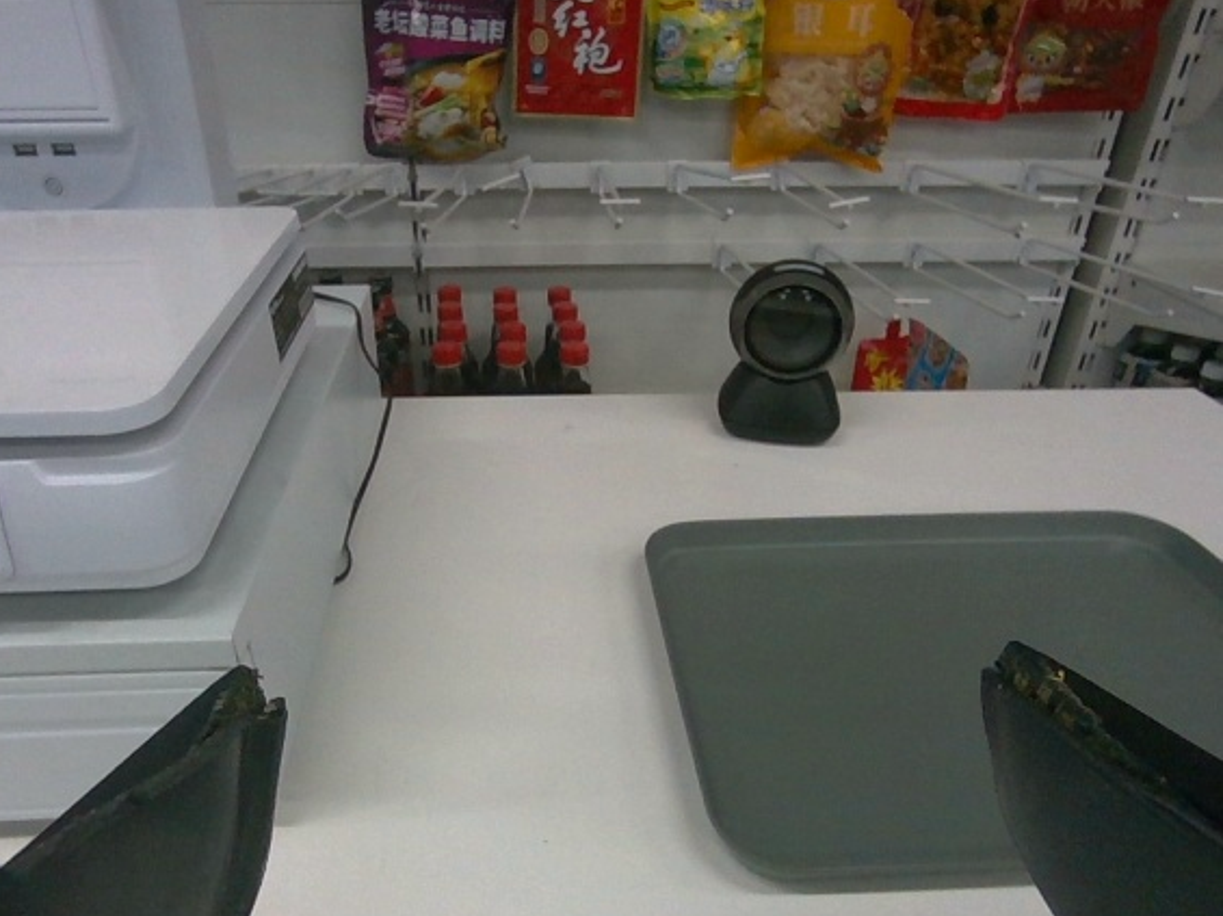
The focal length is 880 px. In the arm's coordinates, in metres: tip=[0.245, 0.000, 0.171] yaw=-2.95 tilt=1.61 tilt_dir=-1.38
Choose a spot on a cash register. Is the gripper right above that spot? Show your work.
Cash register: at (57, 432)
Where the gripper would land: below the picture
Gap right in the picture ≈ -0.167 m
Gap up in the picture ≈ 0.184 m
Picture right, in the arm's axes = (cos(yaw), sin(yaw)) = (cos(-2.95), sin(-2.95)) = (-0.982, -0.190)
Picture up, in the arm's axes = (-sin(yaw), cos(yaw)) = (0.190, -0.982)
Move = gap right × picture right + gap up × picture up = -0.167 × (-0.982, -0.190) + 0.184 × (0.190, -0.982) = (0.199, -0.149) m
New position = tip + move = (0.245, 0.000) + (0.199, -0.149) = (0.444, -0.149) m
Length of the move = √(0.199² + (-0.149)²) = 0.249 m
Lined up (within 0.02 m)? 0.249 ≥ 0.02, so no
